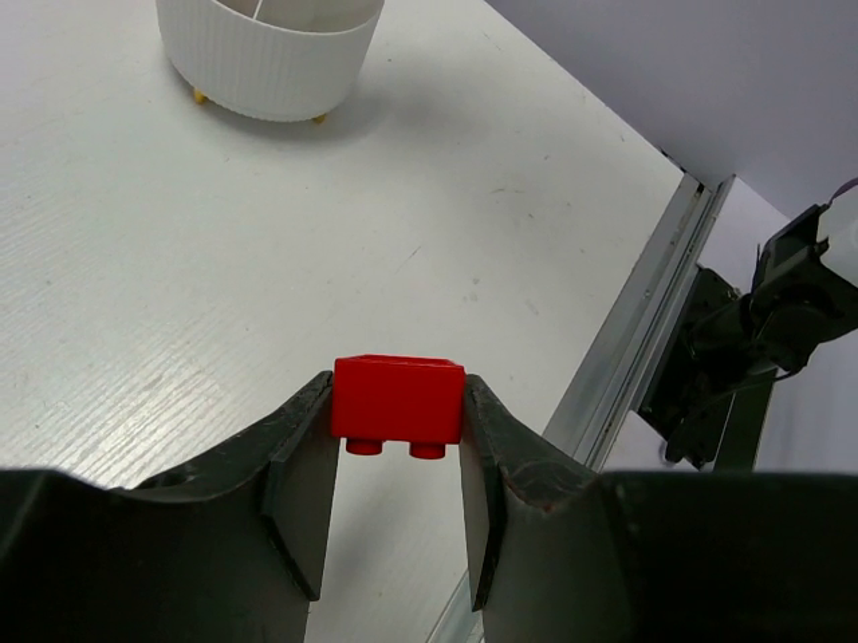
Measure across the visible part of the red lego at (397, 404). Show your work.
True span: about 2.0 cm
Edge pixels: (395, 439), (400, 356)
Apparent span = sqrt((400 - 395)^2 + (439 - 356)^2) = 83 px
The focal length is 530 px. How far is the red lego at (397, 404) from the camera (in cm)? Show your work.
Distance = focal length * true span / apparent span = 530 * 2.0 / 83 = 12.8 cm
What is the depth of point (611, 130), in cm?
57.7
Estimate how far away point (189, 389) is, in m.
0.30
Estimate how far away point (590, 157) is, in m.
0.54
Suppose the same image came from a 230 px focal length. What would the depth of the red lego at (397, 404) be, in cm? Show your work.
Distance = focal length * true span / apparent span = 230 * 2.0 / 83 = 5.5 cm
